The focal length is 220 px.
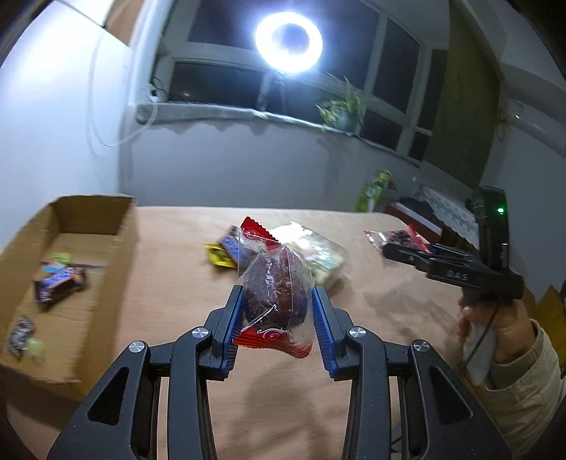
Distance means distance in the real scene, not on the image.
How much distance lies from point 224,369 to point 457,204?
1.57m

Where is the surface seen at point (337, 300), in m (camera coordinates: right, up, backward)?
(0.076, -0.081, -0.265)

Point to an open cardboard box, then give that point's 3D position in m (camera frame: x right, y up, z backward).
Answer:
[117, 248], at (-0.153, -0.010, -0.165)

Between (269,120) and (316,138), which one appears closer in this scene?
(269,120)

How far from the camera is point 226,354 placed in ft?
0.23

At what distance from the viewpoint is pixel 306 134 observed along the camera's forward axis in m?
0.81

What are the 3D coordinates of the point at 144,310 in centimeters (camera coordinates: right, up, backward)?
(-13.6, -7.5, -18.3)

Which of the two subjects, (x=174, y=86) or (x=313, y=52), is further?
(x=174, y=86)

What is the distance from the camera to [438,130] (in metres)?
0.97

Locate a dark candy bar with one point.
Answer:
(58, 283)

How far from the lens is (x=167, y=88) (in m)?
1.03

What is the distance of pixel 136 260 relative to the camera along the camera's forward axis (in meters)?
0.24

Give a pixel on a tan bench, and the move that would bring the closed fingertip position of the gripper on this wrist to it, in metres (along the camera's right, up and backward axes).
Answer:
(184, 248), offset (-0.131, 0.019, -0.154)

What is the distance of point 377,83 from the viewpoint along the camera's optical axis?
1461 mm

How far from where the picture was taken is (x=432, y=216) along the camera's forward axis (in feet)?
3.53

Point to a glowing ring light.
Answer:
(288, 42)

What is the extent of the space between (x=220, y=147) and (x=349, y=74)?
1.45 metres

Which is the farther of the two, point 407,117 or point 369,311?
point 407,117

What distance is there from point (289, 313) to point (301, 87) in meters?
0.98

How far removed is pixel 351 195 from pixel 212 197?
0.70m

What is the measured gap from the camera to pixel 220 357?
0.219 ft
